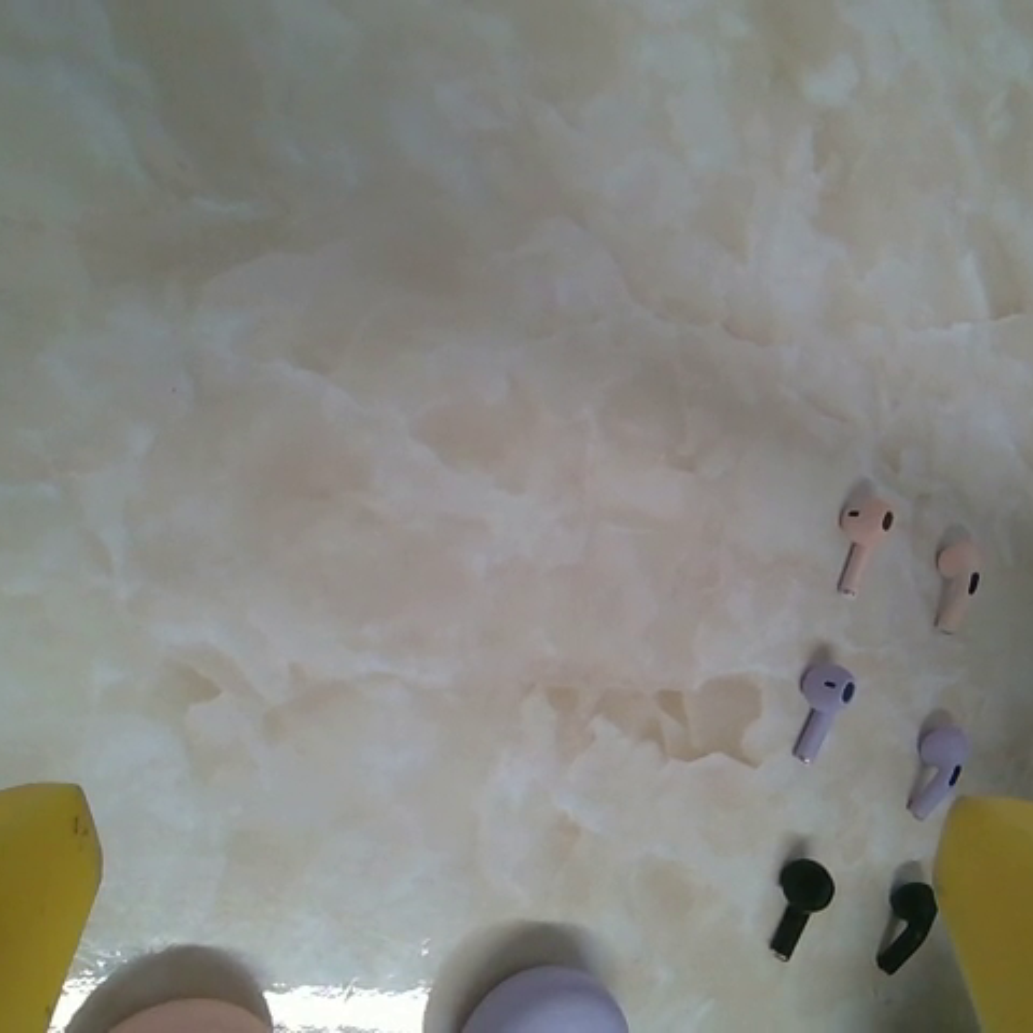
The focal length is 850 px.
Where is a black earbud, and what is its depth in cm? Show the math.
Location: (915, 902)
Endpoints: (899, 967), (919, 883)
Size in pixels = √((919 − 899)² + (967 − 883)²) = 86 px
True size ≈ 2.8 cm
Distance from the camera = focal length × true size ÷ size in pixels = 850 × 2.8 ÷ 86 = 27.7 cm
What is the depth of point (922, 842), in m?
0.30
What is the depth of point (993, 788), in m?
0.31
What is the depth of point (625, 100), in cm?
23.6
